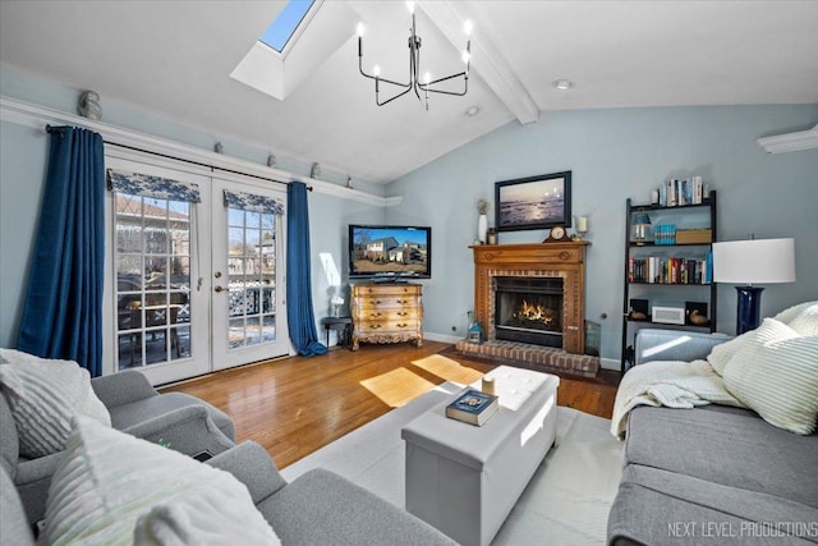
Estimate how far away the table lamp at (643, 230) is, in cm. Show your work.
Endpoints: (642, 212), (641, 243)
Physical span: about 31.5 cm
Span in the image = sqrt((642 - 641)^2 + (243 - 212)^2) = 31 px
Focal length: about 340 px
Depth = focal length * physical span / span in the image = 340 * 31.5 / 31 = 345.5 cm
